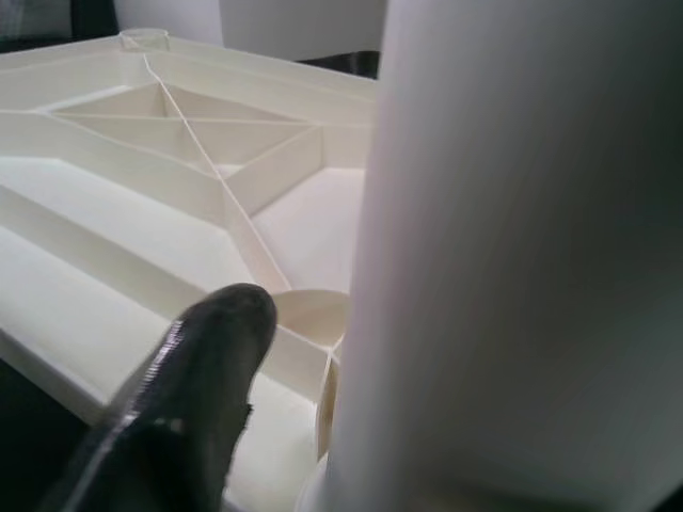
<question>Check whether the distance from the camera to the surface at [186, 313] exceeds 20 cm.</question>
<answer>no</answer>
<question>How much is the distance from the surface at [157, 389] to the surface at [597, 165]? (Unit: cm) Roughly is fine.</question>
<answer>6 cm</answer>
<question>What is the distance between the camera and the surface at [157, 389]? (Unit: cm) Roughly is fine.</question>
<answer>6 cm</answer>
<question>Depth estimate for the surface at [597, 165], please. (Unit: cm) Roughly is fine.</question>
<answer>5 cm</answer>
<question>How far away does the surface at [582, 107] sit from the point where this was shot? (Unit: cm) Roughly is fine.</question>
<answer>4 cm</answer>
<question>Depth to the surface at [536, 268], please. (Unit: cm) Roughly is fine.</question>
<answer>5 cm</answer>
